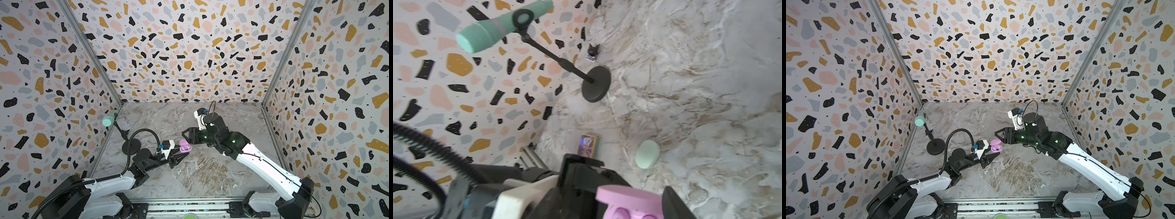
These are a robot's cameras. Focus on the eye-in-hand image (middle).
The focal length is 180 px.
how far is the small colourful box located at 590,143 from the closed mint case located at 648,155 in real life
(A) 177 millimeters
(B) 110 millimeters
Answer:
(A) 177 millimeters
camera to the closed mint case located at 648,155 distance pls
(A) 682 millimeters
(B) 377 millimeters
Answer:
(B) 377 millimeters
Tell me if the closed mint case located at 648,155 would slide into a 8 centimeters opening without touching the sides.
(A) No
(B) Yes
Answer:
(B) Yes
